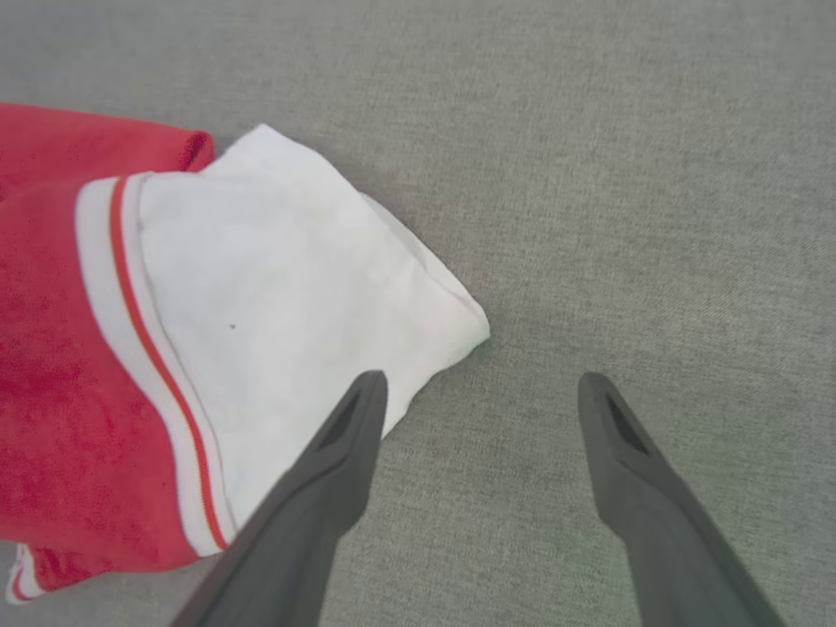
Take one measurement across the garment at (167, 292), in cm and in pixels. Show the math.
Physical span ≈ 16.8 cm
Endpoints: (167, 127), (167, 568)
Span in pixels = 568 − 127 = 441 px
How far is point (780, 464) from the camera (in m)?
0.154
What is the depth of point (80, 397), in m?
0.163
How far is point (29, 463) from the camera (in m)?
0.159
